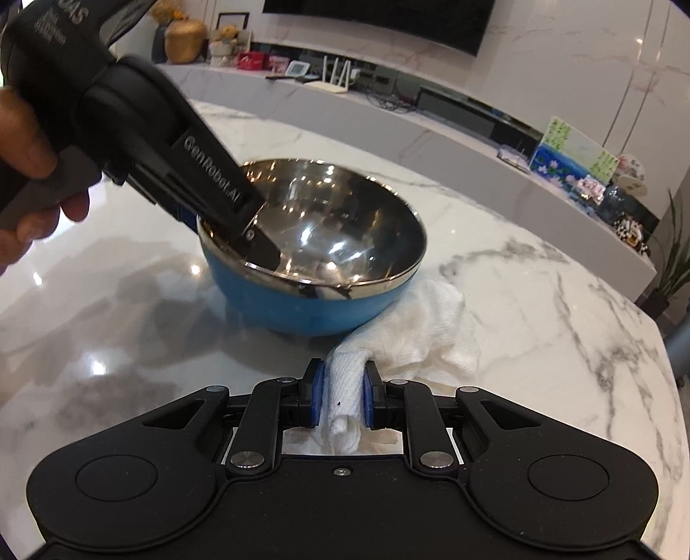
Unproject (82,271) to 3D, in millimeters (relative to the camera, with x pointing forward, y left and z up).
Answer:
(177, 187, 14)

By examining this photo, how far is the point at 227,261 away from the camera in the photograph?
4.87 inches

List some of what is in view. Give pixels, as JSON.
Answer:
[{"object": "white cloth", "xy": [431, 332]}, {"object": "bowl", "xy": [315, 263]}]

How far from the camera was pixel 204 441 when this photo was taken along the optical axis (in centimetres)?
6.4

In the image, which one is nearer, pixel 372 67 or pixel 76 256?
pixel 76 256

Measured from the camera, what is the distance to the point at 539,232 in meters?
1.127

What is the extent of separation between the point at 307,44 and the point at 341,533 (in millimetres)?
1869

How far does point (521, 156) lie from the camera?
1.216 meters

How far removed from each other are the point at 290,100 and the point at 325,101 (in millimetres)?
187

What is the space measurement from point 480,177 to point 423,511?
4.326 feet

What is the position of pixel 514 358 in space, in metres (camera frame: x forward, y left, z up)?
(0.214, -0.128, -0.051)

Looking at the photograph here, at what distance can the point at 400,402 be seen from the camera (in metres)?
0.086

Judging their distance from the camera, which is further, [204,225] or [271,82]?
[271,82]

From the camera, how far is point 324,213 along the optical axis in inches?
7.62

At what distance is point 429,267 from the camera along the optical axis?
268mm

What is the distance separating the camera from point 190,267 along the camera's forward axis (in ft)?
0.673

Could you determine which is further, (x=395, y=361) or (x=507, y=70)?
(x=507, y=70)

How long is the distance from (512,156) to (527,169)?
4.39 inches
